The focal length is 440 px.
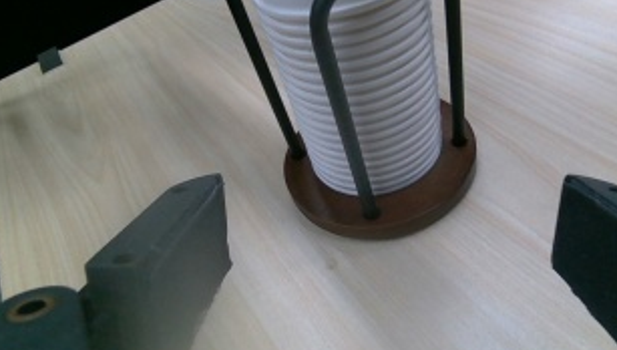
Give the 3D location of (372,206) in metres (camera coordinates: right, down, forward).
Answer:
(0.031, 0.015, 0.203)

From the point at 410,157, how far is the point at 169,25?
33.7cm

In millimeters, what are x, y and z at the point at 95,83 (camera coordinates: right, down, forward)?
(-188, -82, 407)

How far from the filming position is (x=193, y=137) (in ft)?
1.025

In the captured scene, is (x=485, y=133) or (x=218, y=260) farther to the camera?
(x=485, y=133)

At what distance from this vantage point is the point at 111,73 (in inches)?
16.17

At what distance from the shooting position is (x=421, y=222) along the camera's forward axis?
20.6 centimetres

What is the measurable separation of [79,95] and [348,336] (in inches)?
13.11

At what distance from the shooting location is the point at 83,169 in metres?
0.323

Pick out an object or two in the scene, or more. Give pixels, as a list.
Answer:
- wire holder [382, 180]

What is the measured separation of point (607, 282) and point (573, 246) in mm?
11

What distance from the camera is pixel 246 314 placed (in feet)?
0.685

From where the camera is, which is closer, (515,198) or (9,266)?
(515,198)

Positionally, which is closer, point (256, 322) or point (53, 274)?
point (256, 322)

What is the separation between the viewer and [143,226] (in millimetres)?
79

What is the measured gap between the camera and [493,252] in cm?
19.3

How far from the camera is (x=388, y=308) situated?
0.190 m

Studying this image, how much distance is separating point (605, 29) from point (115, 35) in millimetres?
442
